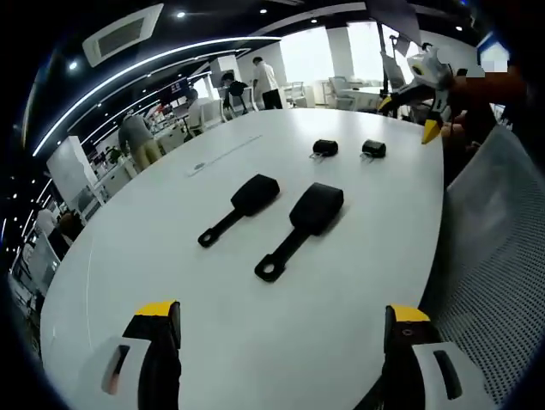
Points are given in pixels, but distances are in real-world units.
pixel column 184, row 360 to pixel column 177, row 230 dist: 209 mm
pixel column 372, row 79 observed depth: 2563 mm
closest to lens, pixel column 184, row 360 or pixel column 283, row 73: pixel column 184, row 360
